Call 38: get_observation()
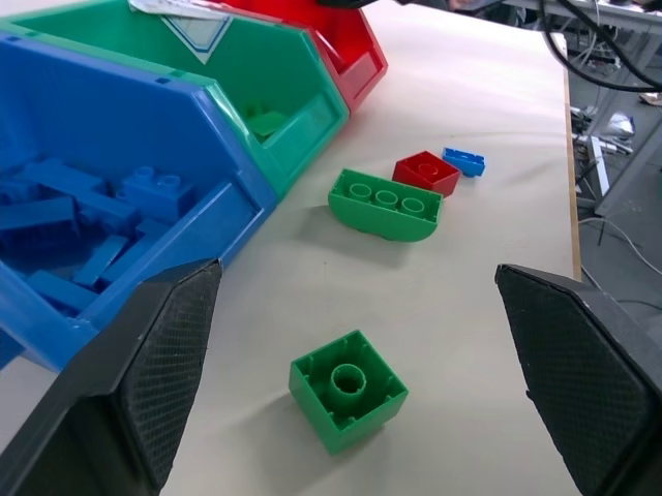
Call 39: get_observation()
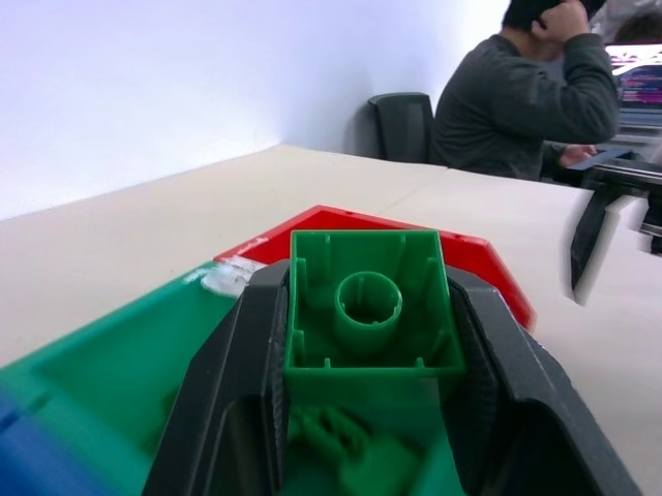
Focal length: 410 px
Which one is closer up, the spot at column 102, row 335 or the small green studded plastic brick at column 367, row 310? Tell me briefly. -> the small green studded plastic brick at column 367, row 310
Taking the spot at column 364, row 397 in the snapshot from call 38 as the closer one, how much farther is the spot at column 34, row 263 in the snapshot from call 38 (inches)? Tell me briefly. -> By about 1.3 inches.
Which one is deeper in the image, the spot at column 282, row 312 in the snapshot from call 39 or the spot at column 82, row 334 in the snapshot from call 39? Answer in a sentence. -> That's the spot at column 82, row 334 in the snapshot from call 39.
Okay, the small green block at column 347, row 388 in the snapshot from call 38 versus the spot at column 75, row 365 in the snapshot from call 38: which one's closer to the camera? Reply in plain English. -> The spot at column 75, row 365 in the snapshot from call 38, it seems.
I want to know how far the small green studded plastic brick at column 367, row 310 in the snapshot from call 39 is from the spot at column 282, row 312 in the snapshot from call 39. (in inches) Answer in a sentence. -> They're about 0.9 inches apart.
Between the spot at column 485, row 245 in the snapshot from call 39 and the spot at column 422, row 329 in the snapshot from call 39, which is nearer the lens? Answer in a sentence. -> The spot at column 422, row 329 in the snapshot from call 39 is nearer the lens.
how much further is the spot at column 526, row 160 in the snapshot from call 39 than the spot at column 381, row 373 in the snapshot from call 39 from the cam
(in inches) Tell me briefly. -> Approximately 37.2 inches.
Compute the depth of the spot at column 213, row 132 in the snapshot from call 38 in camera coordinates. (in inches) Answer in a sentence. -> It's 6.9 inches away.
